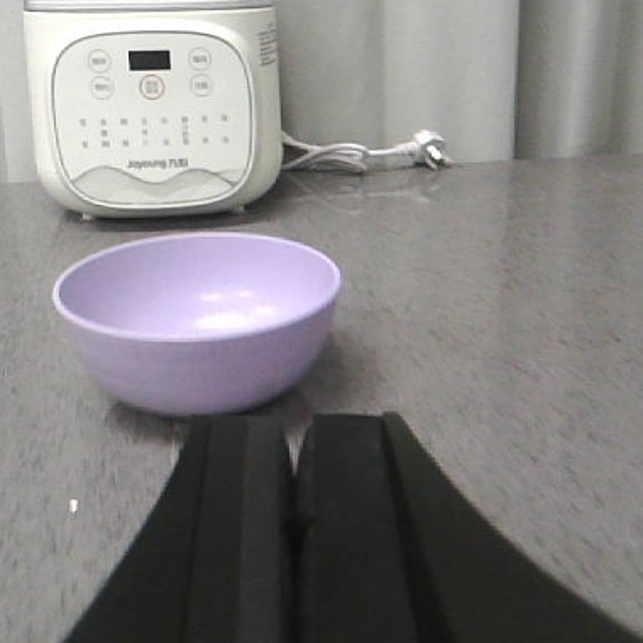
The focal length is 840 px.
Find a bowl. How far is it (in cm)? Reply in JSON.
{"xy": [153, 296], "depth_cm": 43.7}
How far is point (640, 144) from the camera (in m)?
0.896
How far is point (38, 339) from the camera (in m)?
0.471
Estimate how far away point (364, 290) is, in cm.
53.3
